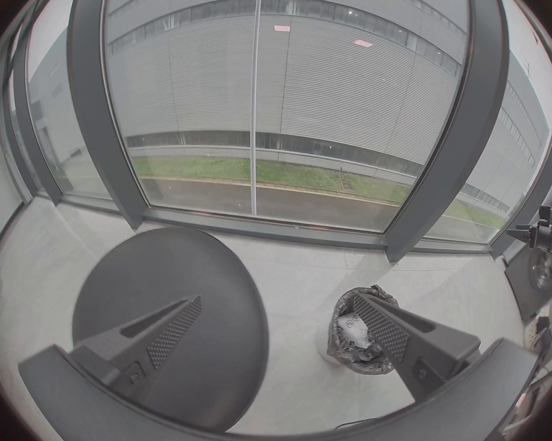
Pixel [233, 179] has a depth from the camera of 68.1 cm.
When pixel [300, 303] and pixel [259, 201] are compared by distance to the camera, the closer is pixel [300, 303].
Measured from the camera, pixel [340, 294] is 64.0 cm away.
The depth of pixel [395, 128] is 45.3 cm.
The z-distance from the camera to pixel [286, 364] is 44.5 cm.
